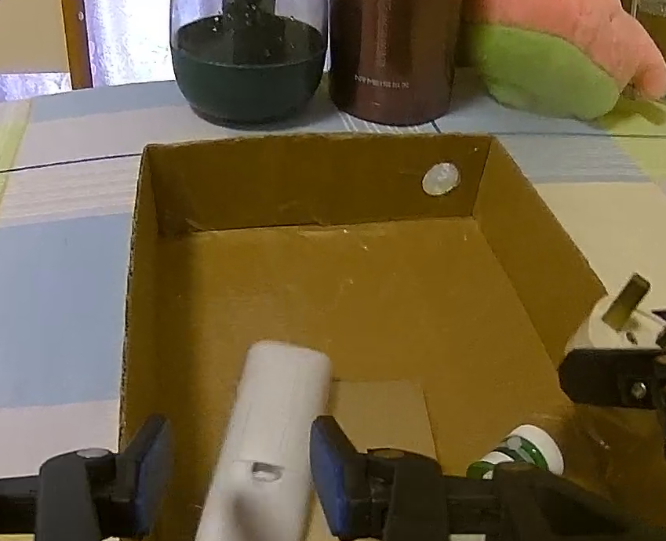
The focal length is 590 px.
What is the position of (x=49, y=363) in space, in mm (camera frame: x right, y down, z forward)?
(-143, 47, 270)

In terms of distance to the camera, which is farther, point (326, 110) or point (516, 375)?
point (326, 110)

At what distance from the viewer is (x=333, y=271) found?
33.4cm

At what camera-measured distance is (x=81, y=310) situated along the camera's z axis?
0.30 metres

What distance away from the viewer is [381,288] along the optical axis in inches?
12.89

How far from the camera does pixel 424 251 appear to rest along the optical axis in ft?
1.16

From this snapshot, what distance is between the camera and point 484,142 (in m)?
0.35

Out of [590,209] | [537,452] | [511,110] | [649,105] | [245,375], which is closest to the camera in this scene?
[537,452]

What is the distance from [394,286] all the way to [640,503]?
0.18 meters

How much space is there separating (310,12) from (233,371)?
295 mm

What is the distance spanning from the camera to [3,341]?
277 mm

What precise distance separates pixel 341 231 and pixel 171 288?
0.11m

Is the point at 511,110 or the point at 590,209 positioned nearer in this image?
the point at 590,209

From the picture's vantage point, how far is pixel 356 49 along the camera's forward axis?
444 mm

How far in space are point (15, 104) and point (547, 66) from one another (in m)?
0.48

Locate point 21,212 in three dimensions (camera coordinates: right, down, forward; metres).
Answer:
(-0.209, -0.041, 0.357)

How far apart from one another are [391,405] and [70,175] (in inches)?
11.10

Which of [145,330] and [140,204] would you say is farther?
[140,204]

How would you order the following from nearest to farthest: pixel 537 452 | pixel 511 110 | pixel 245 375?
pixel 537 452, pixel 245 375, pixel 511 110

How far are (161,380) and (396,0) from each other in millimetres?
325

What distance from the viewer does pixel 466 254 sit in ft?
1.17

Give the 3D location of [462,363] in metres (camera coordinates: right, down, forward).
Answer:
(0.067, 0.047, 0.294)

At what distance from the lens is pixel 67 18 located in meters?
0.90
